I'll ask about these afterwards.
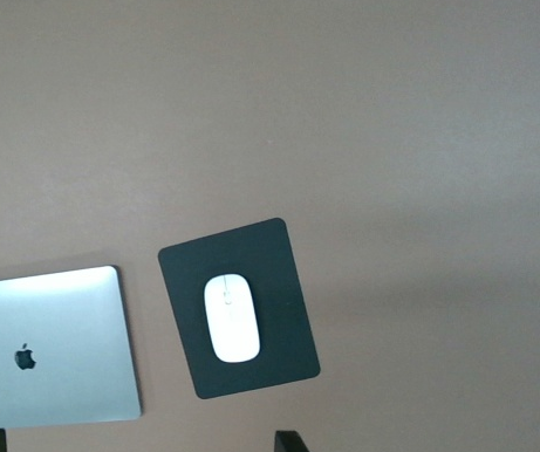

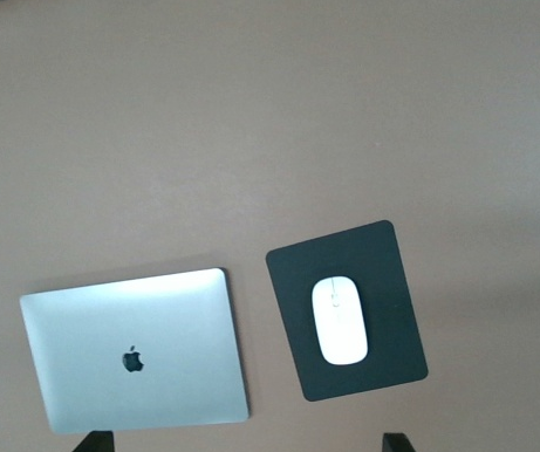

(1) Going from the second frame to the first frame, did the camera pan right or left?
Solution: right
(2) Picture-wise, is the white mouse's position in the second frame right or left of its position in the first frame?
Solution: right
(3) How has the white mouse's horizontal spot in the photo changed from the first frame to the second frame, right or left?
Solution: right
